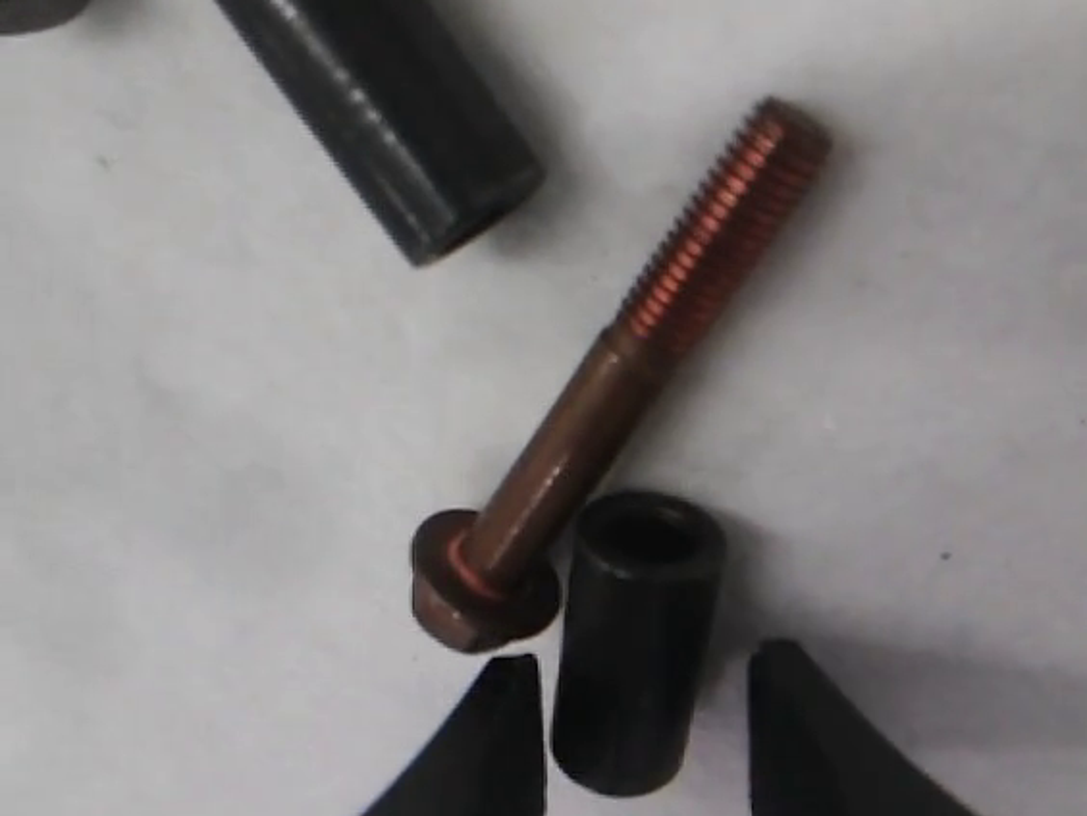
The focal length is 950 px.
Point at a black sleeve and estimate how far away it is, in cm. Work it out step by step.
Position in the image: (636, 647)
Opposite edges: (617, 798), (658, 492)
Span in the image = √((658 - 617)² + (798 - 492)²) = 309 px
True span ≈ 3.6 cm
Depth = focal length × true span / span in the image = 950 × 3.6 / 309 = 11.1 cm
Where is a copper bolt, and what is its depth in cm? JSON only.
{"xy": [613, 413], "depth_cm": 10.1}
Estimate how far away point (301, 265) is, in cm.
11.5
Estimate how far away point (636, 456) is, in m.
0.111
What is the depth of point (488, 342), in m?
0.111
